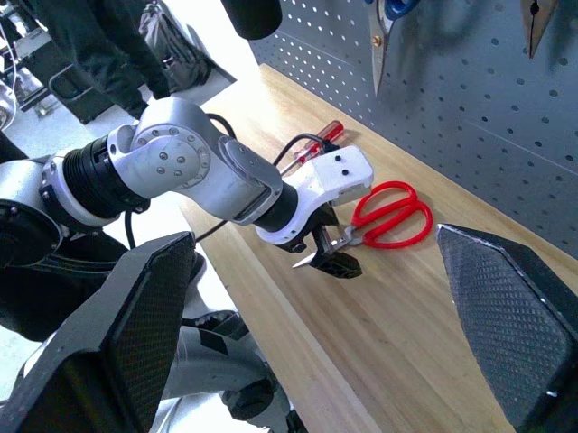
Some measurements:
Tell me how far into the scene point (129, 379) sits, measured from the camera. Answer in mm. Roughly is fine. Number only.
64
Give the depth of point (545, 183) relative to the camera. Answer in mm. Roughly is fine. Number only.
309
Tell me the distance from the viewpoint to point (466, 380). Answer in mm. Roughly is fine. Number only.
295
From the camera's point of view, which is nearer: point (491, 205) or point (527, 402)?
point (527, 402)
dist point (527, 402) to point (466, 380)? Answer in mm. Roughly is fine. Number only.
273
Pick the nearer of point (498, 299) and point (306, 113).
point (498, 299)
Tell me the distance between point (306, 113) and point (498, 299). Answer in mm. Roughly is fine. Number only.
534
